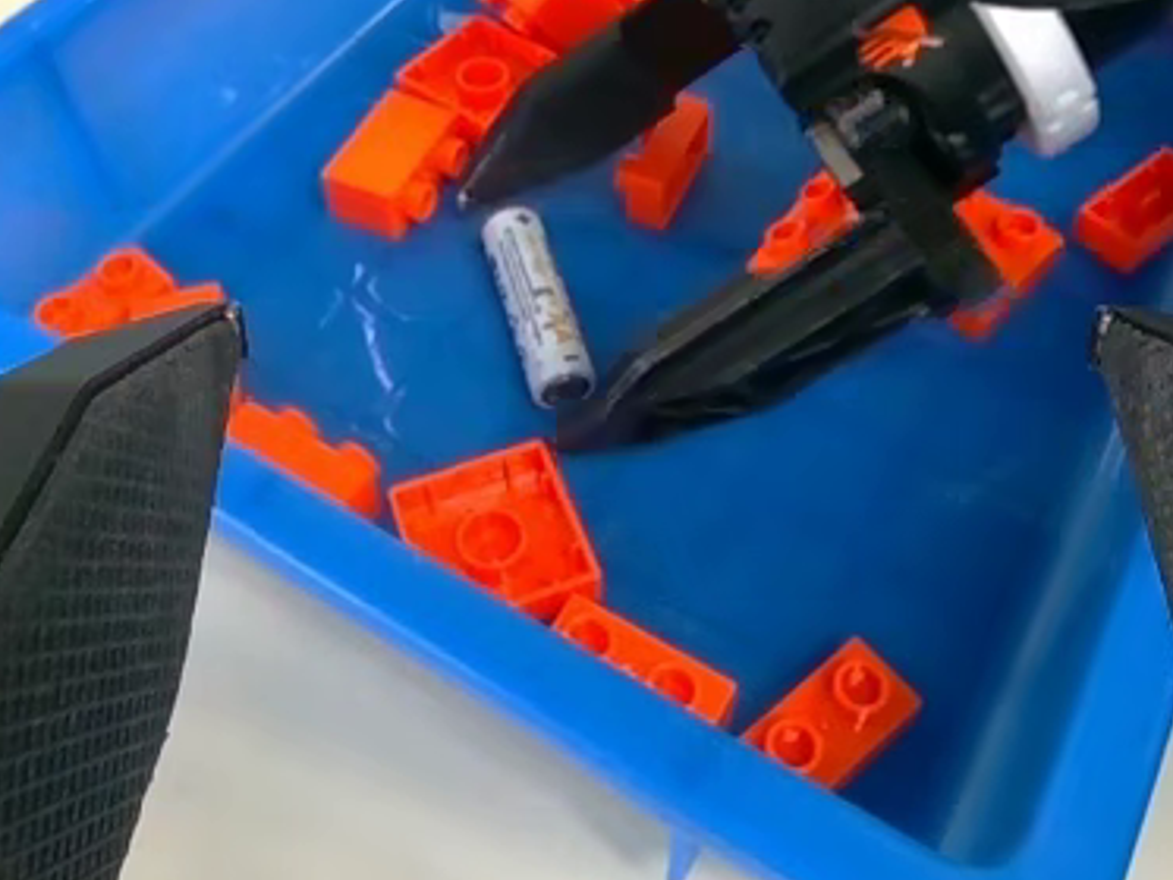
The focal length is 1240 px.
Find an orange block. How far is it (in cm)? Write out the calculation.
Location: (841, 718)
Endpoints: (802, 685), (870, 759)
Apparent size = sqrt((870 - 802)^2 + (759 - 685)^2) = 100 px
Physical size ≈ 1.5 cm
Distance = focal length * physical size / apparent size = 1240 * 1.5 / 100 = 18.6 cm
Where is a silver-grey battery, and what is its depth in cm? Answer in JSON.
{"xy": [551, 350], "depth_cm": 24.2}
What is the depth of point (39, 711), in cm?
6.5
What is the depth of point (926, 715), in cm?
20.3
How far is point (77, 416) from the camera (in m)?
0.074
